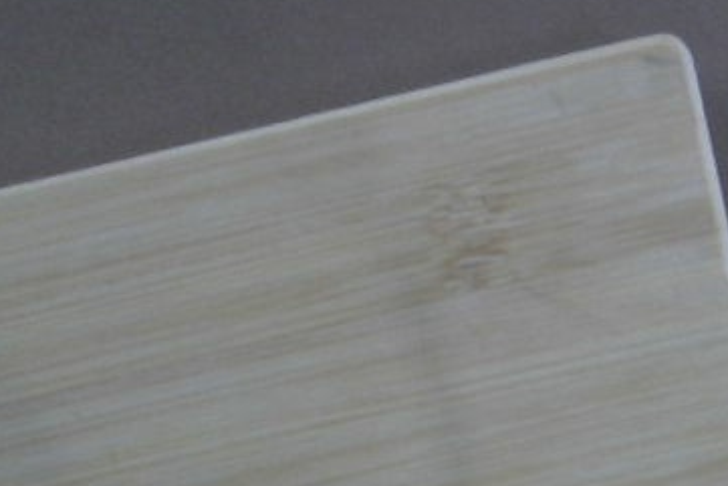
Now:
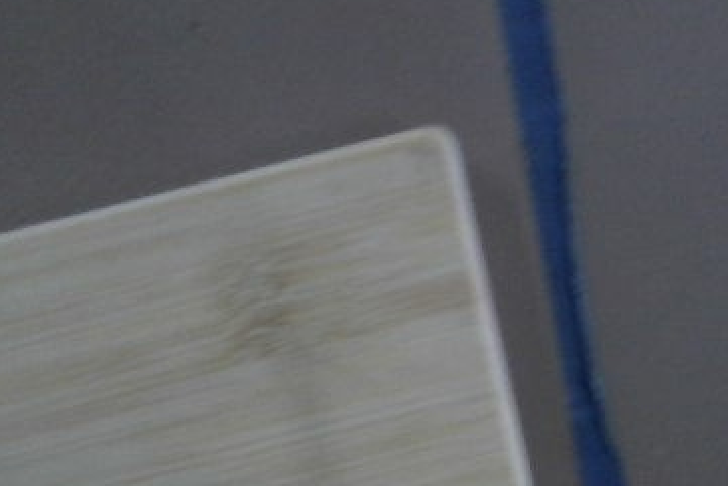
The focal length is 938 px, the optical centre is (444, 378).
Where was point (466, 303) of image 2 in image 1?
[709, 233]
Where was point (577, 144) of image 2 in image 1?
out of view
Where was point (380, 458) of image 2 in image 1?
[604, 404]
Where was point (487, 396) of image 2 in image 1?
[725, 336]
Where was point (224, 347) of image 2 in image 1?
[434, 277]
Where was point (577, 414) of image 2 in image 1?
out of view
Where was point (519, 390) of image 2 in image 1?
out of view
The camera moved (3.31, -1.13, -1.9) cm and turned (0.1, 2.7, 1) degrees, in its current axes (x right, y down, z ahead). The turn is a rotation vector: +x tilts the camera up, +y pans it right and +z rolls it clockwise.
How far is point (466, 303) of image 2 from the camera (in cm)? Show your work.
In image 1: (709, 233)
Lens distortion: small
With the camera's turn undone = (709, 233) rotated by (-0.1, -2.7, -1) degrees = (659, 232)
Parallax in x = 659 - 466 = 193 px
Pixels from centre = 659 - 444 = 215 px
Depth = (focal length · move right - pixels from centre · move ahead) / parallax = (938 · 3.31 - 215 · (-1.9)) / 193 = (3104.78 - (-408.5)) / 193 = 3513.28 / 193 = 18.2 cm
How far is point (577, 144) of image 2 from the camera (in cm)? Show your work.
In image 1: out of view, so can't triangulate
Estimated depth ≈ 19.6 cm
